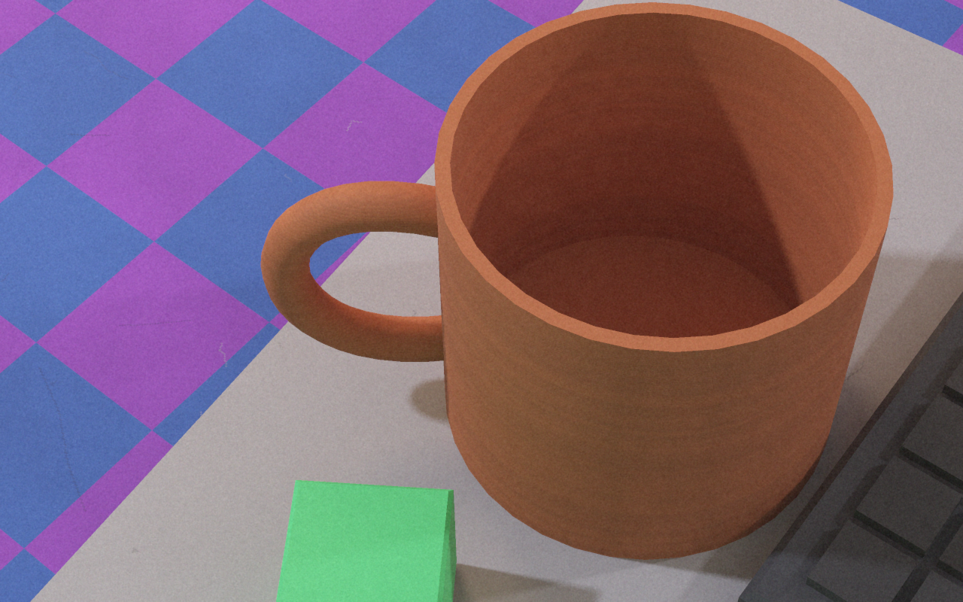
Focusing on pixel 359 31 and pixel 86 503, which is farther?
pixel 359 31

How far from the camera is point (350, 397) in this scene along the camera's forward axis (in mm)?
398

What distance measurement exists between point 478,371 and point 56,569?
102 millimetres

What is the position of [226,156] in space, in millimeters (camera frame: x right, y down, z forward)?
(-64, -36, 441)

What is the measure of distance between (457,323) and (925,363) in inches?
4.26

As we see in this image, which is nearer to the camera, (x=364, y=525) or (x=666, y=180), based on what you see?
(x=364, y=525)

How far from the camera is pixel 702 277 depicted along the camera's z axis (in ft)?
1.351

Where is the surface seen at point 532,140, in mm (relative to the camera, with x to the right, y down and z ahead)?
(11, -35, 380)

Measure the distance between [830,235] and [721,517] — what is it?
0.064 metres

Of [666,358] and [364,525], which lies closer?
[666,358]

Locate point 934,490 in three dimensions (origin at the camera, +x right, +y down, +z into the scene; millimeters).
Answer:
(93, 39, 363)

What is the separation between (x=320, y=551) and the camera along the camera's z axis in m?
0.339

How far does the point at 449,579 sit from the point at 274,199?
0.122m

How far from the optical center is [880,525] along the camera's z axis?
358 millimetres

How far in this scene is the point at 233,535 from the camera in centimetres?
37.7

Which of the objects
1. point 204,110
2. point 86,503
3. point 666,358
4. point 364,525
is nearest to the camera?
point 666,358

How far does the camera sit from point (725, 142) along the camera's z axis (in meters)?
0.385

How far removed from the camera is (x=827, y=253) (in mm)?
377

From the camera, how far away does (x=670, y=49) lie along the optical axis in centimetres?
36.8

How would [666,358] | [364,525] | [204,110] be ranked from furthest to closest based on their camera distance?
[204,110] → [364,525] → [666,358]

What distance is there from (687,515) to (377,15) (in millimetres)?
177

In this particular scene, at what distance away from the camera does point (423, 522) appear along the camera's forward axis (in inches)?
13.50
